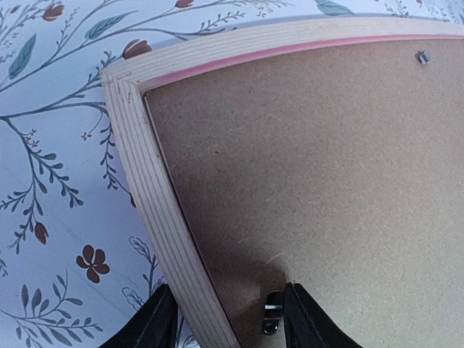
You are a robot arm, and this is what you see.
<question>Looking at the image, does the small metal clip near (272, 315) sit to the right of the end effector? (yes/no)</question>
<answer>Yes.</answer>
